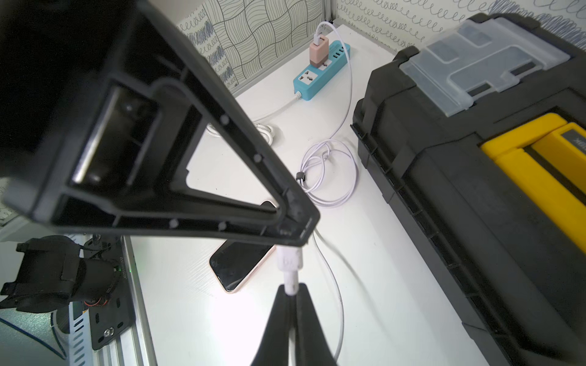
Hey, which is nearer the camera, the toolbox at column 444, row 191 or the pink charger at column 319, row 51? toolbox
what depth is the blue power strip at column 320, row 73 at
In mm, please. 482
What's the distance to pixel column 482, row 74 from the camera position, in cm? 20.7
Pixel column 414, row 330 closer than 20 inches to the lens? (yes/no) yes
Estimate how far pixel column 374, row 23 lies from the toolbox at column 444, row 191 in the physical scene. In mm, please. 526
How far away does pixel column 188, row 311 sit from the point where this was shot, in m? 0.349
